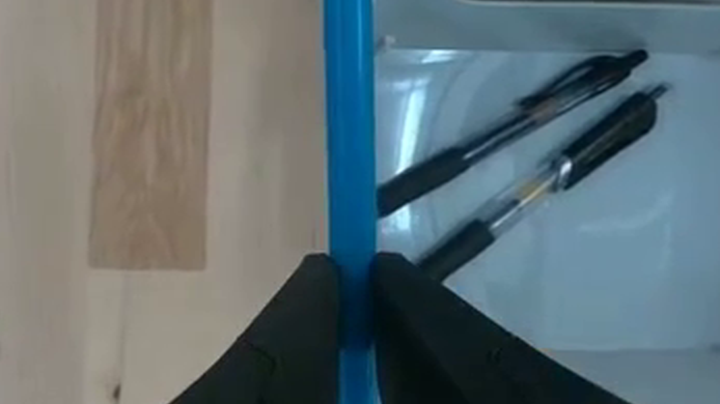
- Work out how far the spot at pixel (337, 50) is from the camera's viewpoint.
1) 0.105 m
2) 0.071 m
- 1) 0.105 m
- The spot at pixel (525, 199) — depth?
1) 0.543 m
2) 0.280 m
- 2) 0.280 m
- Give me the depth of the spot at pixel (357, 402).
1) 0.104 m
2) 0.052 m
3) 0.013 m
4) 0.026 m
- 1) 0.104 m
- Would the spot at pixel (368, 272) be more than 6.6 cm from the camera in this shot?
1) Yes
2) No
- 1) Yes
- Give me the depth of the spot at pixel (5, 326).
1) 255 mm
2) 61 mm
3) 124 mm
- 1) 255 mm
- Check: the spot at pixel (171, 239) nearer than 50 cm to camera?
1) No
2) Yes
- 2) Yes
